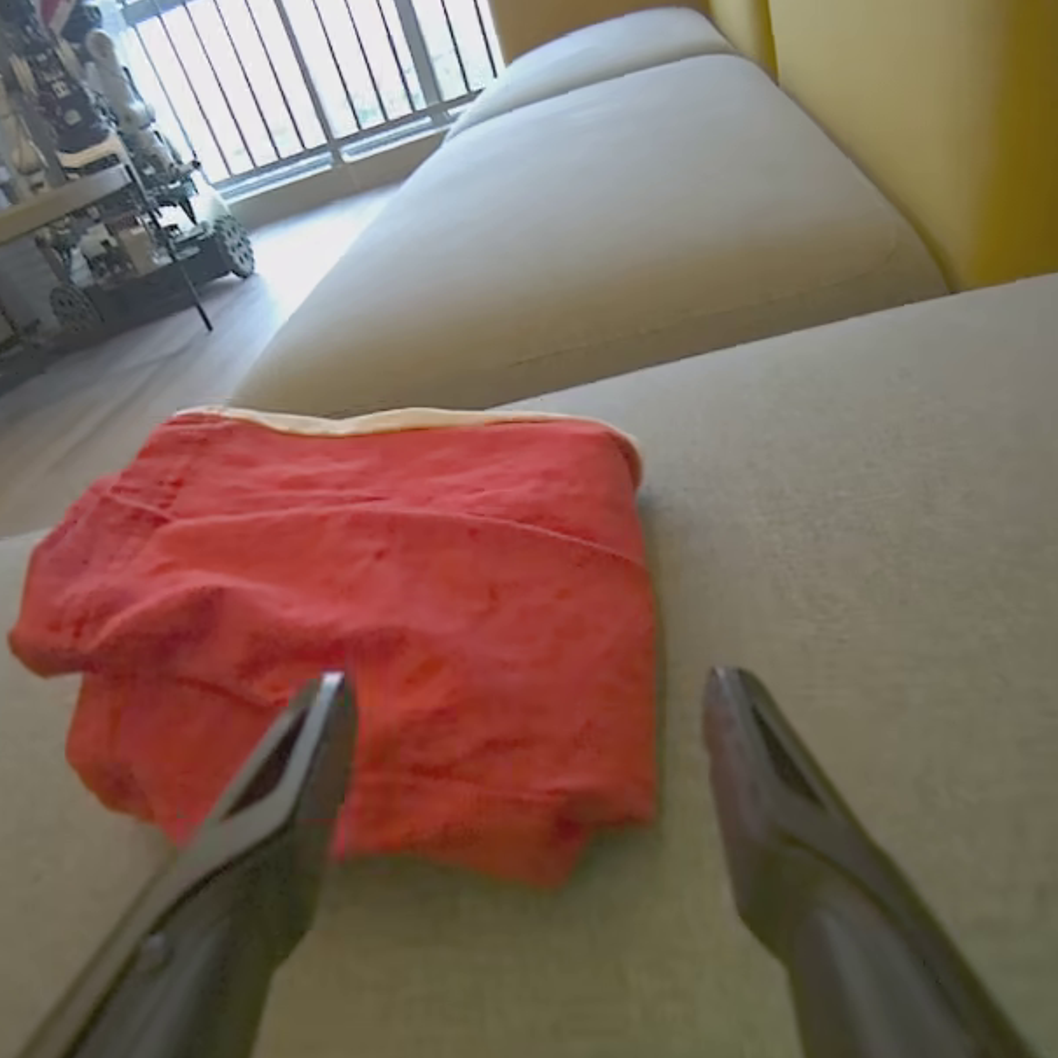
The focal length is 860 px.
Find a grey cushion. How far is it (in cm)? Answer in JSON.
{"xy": [640, 226], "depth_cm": 67.3}
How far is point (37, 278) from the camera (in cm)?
303.5
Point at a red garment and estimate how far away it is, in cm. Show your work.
Pixel: (415, 558)
Edge pixels: (15, 626), (654, 656)
Apparent span = sqrt((654 - 15)^2 + (656 - 626)^2) = 640 px
Actual span: about 16.0 cm
Distance from the camera = focal length * actual span / apparent span = 860 * 16.0 / 640 = 21.5 cm
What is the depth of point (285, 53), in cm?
363.3
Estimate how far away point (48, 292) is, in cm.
305.2
